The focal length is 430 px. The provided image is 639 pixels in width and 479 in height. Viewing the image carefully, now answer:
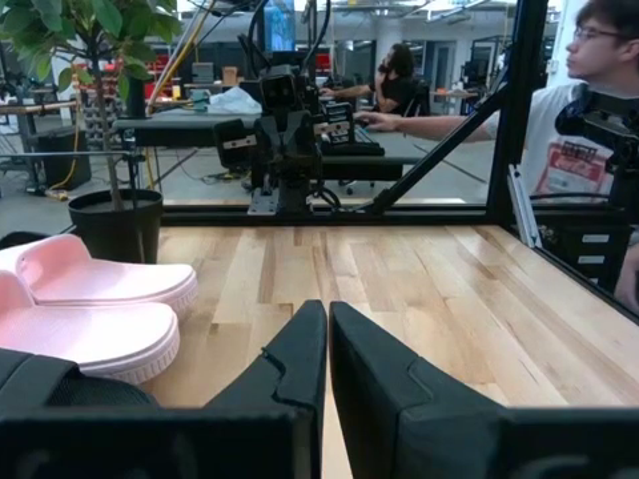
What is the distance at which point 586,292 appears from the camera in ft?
1.83

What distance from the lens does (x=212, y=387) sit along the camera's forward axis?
1.200ft

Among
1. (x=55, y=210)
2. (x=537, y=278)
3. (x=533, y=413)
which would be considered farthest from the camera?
(x=55, y=210)

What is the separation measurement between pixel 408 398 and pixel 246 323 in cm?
42.0

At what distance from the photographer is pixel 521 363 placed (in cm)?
41.7

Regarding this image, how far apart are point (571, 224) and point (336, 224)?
0.42 meters

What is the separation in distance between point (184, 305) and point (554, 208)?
0.73 meters

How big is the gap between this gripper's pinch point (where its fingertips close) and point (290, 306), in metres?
0.40

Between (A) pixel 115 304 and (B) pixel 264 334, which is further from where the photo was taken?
(B) pixel 264 334

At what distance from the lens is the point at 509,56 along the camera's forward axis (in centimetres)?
70.5

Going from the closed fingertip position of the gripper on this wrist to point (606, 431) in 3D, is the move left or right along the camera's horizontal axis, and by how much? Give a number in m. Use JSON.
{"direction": "right", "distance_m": 0.022}

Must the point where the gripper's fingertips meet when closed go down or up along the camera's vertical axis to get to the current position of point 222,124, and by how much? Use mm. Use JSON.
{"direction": "up", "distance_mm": 177}

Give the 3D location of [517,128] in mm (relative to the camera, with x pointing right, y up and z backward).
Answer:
(327, 185, -741)

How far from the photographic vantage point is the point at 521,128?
0.74 metres

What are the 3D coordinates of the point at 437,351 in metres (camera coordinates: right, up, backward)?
(0.114, -0.110, -0.431)

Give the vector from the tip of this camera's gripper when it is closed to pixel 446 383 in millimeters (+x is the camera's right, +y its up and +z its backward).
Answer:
(17, -2, 44)

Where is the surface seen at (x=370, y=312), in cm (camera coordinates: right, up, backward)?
(5.7, -8.3, -49.7)

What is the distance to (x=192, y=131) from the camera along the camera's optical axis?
105.1 centimetres

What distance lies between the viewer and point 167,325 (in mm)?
302

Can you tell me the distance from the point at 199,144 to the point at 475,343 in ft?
2.77

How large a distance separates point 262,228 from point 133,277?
15.20 inches

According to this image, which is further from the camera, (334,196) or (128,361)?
(334,196)

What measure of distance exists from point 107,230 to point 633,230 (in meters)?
0.86

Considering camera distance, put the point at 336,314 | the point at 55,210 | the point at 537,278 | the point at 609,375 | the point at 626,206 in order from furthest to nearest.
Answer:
the point at 55,210 → the point at 626,206 → the point at 537,278 → the point at 609,375 → the point at 336,314

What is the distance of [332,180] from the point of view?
1067mm

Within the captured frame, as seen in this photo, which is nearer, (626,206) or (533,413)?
(533,413)

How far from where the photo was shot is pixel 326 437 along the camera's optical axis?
0.990 feet
